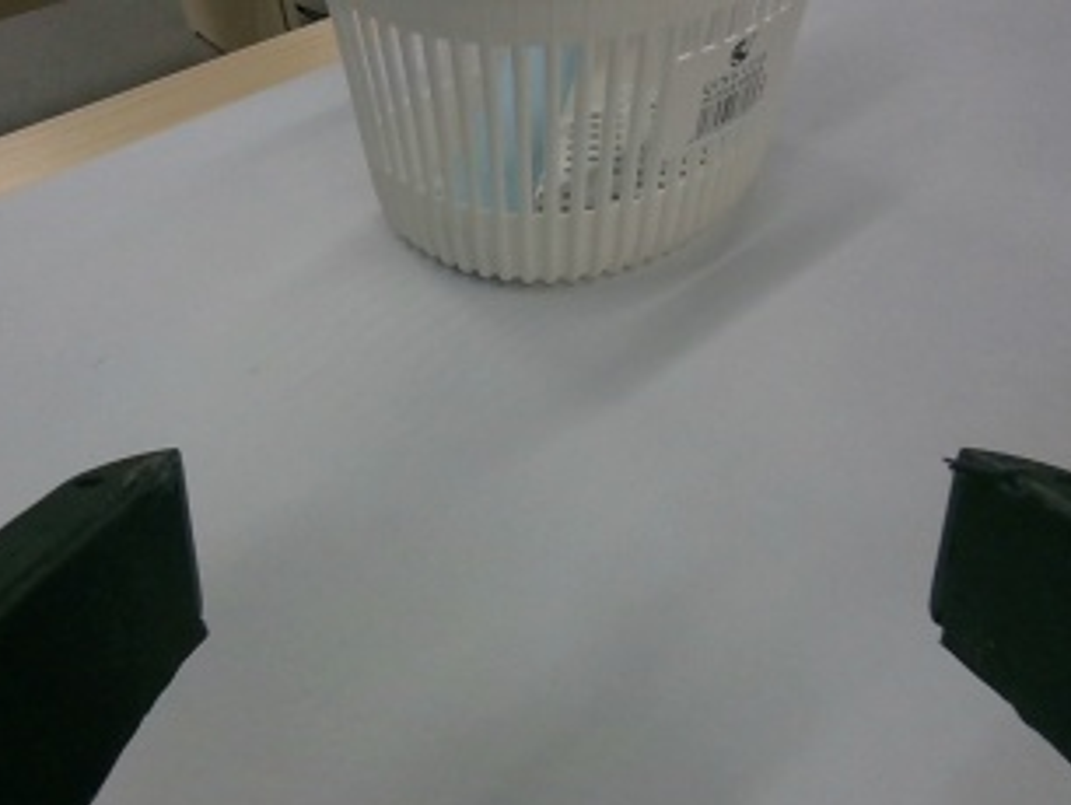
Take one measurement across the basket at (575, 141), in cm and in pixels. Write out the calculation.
True size ≈ 13.2 cm
Opposite edges: (362, 141), (768, 141)
Size in pixels = 768 − 362 = 406 px
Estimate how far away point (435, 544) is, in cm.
19.8
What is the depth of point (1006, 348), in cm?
23.3
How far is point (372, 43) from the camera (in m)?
0.21
